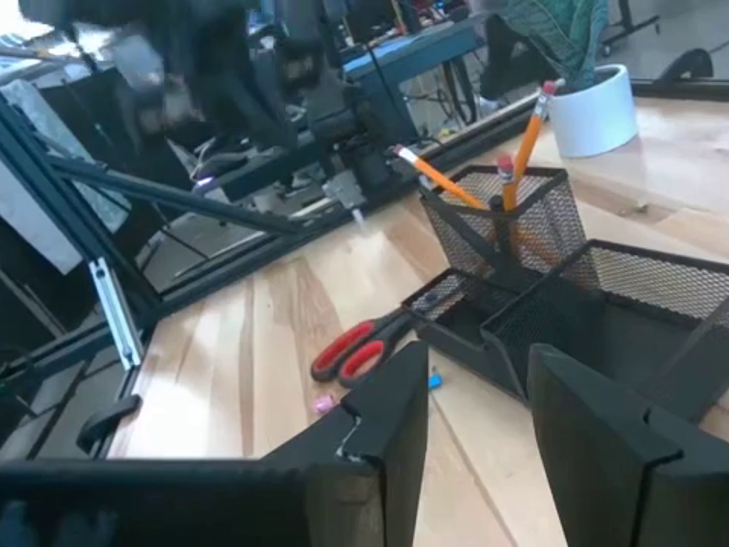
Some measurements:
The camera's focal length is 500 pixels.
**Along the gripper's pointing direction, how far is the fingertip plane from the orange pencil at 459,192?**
about 253 mm

